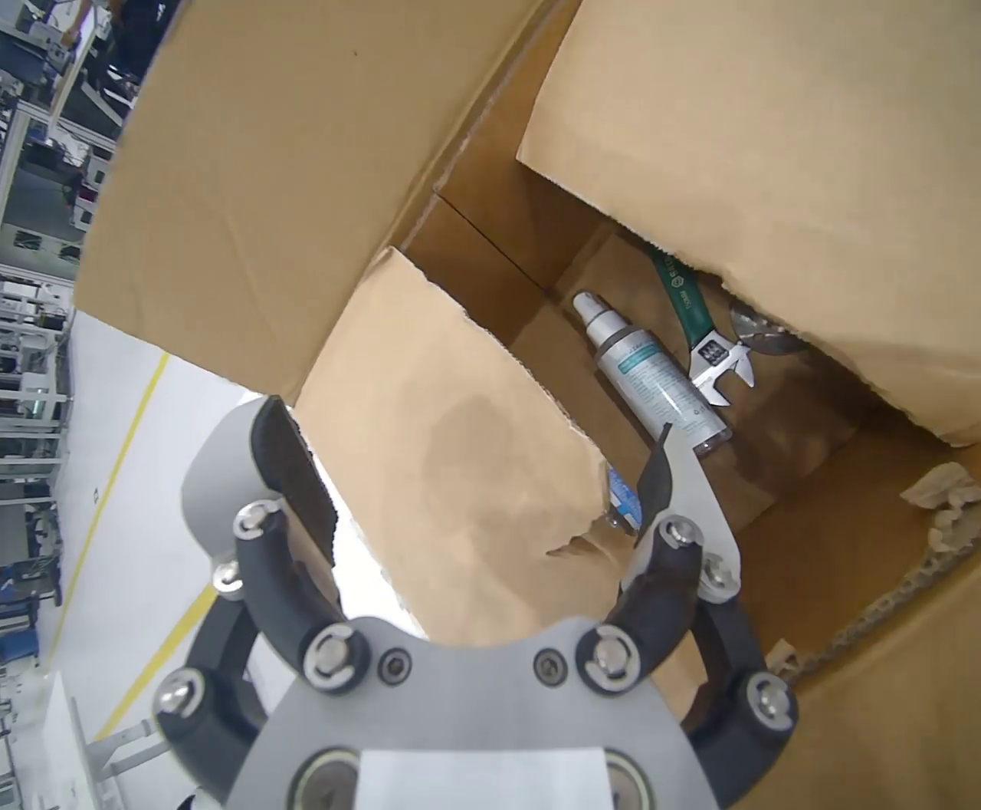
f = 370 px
Input: Can I get the width of the small bottle @ (634, 361)? Reply in plain English.
Output: About 4.1 cm.
Input: What's the end-to-end length of the small bottle @ (634, 361)? Reply in plain English.
Output: It measures roughly 14.7 cm.
Input: What is the distance between the box @ (461, 465) and the small bottle @ (634, 361), measured point to point? Reply in plain English.
Output: Straight line: 15.4 cm.
Input: For this photo, is the green-handled adjustable wrench @ (713, 353) or the box @ (461, 465) closer to the camera? Reply in plain English.
Output: Pretty sure it's the box.
